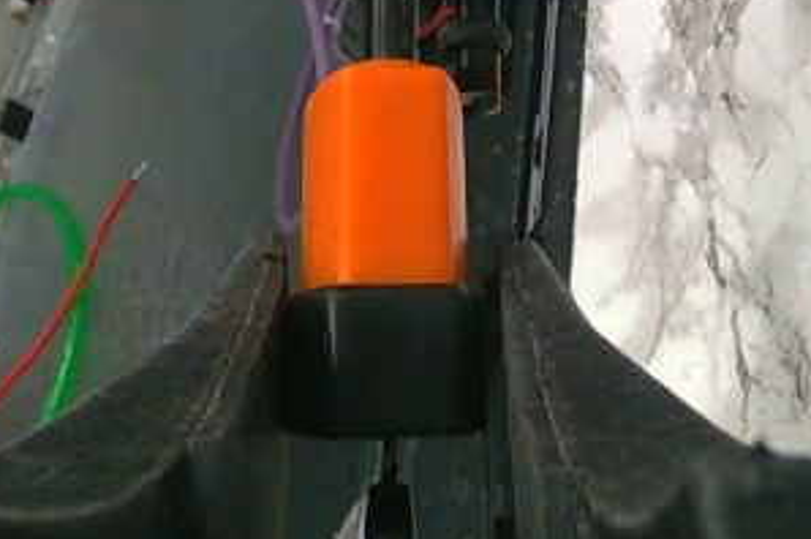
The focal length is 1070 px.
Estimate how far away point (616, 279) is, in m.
0.450
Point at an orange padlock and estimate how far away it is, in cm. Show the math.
Position in the image: (385, 175)
Edges: (383, 61), (383, 287)
Size in the image = 287 - 61 = 226 px
True size ≈ 2.6 cm
Depth = focal length · true size / size in the image = 1070 · 2.6 / 226 = 12.3 cm
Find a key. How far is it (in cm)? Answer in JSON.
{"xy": [387, 537], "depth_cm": 11.9}
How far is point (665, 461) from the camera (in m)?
0.073
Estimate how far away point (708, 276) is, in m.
0.423
